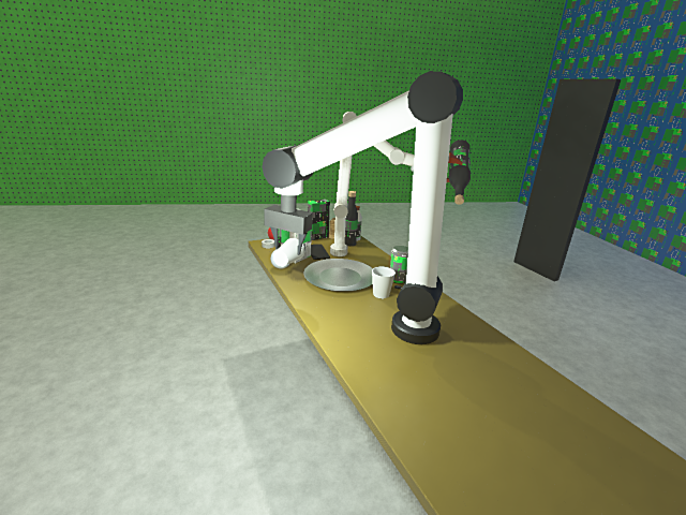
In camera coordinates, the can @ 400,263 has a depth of 1.30 meters.
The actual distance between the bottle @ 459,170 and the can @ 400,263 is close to 0.41 meters.
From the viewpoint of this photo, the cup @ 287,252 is 1.11 meters away.
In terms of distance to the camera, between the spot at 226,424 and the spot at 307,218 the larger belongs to the spot at 226,424.
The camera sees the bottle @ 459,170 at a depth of 1.37 meters.
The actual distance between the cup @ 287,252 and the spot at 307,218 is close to 0.12 meters.
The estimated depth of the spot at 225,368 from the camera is 1.82 meters.
